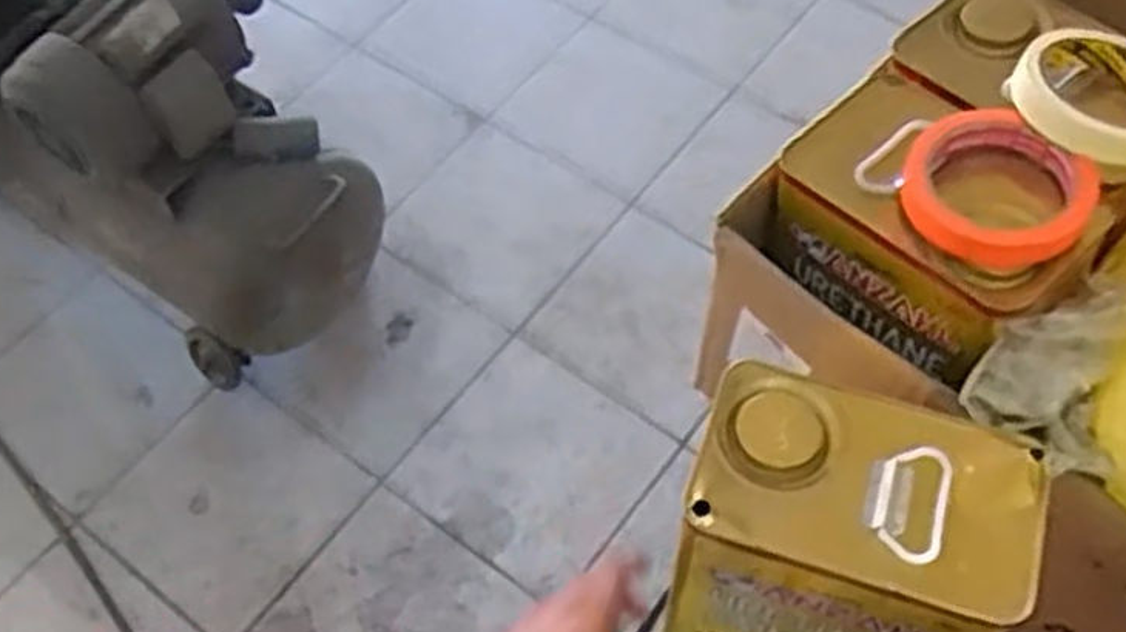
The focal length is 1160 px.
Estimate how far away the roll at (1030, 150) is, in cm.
64.2
